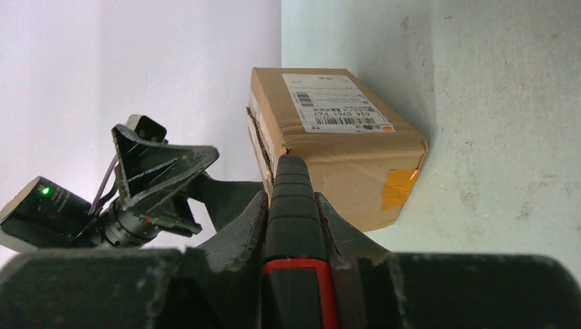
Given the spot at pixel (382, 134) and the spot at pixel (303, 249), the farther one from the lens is the spot at pixel (382, 134).
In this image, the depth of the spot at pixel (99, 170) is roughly 68.3 cm.
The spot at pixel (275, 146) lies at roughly 22.5 cm from the camera.
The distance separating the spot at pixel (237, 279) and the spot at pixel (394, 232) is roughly 25.1 cm.
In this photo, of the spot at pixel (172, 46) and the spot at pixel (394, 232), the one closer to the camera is the spot at pixel (394, 232).
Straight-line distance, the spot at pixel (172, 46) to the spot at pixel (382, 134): 70.1 cm.
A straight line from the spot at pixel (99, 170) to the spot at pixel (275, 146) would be 63.6 cm long.
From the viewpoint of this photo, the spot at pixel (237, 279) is 6.5 cm away.
